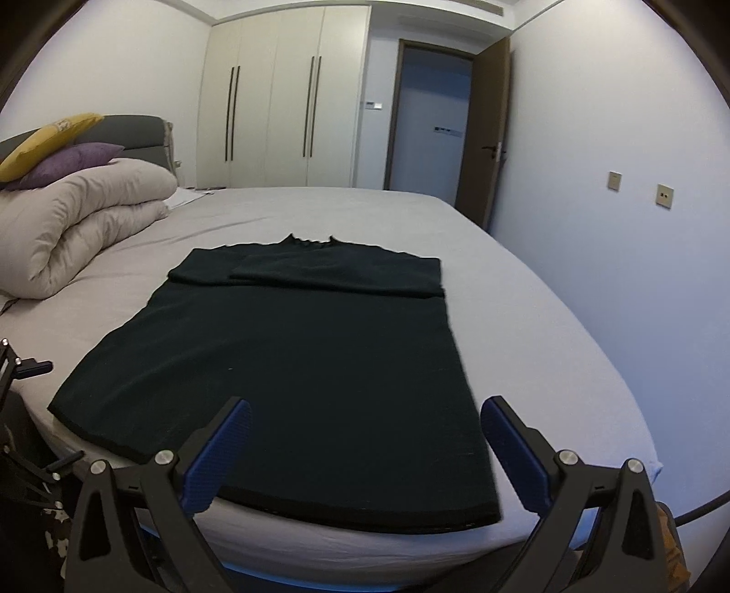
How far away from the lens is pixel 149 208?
88.1cm

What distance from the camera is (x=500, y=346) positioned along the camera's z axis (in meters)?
0.35

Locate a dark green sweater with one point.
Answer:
(292,365)

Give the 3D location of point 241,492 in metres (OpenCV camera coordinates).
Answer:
(-0.091, 0.128, 0.158)

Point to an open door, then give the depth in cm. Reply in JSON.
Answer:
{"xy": [484, 125], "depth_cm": 214.7}

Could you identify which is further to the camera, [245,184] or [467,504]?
[245,184]

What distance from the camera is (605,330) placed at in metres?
1.00

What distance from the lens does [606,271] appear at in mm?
1012

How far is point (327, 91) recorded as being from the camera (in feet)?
6.53

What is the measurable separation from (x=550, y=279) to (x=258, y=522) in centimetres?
182.8

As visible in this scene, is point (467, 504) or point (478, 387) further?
point (478, 387)

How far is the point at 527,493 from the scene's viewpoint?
0.07m

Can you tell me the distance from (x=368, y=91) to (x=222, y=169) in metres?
1.72

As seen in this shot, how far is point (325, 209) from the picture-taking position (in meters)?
1.08

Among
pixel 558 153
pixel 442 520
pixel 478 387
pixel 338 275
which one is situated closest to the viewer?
pixel 442 520

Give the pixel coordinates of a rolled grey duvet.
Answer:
(78, 228)

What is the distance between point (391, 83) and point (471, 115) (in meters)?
0.94

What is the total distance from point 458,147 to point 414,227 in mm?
3255

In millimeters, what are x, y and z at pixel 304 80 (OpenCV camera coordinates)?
(-588, -2147, 1899)

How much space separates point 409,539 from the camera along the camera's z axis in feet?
0.49
